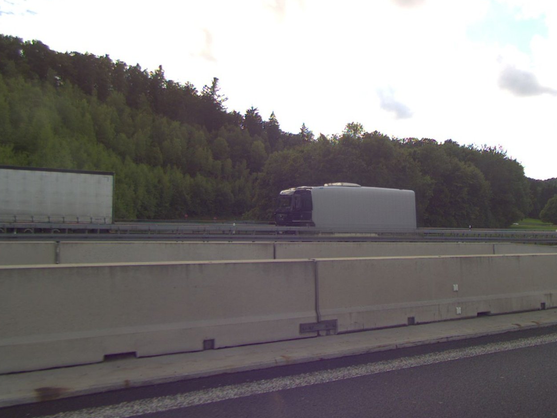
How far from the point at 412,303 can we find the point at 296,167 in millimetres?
48558

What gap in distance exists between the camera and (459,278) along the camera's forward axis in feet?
21.5

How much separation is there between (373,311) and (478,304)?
6.76 feet

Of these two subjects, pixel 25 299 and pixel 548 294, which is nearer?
pixel 25 299

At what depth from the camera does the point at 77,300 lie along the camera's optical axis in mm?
4316

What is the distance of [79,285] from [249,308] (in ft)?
5.86

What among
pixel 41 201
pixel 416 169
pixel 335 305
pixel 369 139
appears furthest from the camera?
pixel 416 169

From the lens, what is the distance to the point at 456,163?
69.7 metres

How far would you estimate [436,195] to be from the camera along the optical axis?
6748 centimetres

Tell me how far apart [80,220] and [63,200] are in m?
6.61

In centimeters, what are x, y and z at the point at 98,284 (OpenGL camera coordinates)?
(-180, -73, -448)

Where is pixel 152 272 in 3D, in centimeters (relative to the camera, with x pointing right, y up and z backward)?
(-132, -64, -467)

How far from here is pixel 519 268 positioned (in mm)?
7196

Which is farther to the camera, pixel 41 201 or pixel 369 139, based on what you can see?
pixel 369 139

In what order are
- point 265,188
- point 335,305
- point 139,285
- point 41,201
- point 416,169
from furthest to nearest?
point 265,188, point 416,169, point 41,201, point 335,305, point 139,285

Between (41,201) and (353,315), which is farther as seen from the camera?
(41,201)

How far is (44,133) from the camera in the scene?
47554mm

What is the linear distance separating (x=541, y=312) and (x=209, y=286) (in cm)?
550

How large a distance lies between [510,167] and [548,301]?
8029cm

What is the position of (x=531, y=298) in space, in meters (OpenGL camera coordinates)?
(4.36, -1.47, -7.22)

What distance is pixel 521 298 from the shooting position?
23.4ft

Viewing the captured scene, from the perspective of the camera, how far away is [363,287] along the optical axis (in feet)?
19.1

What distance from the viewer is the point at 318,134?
59.7m
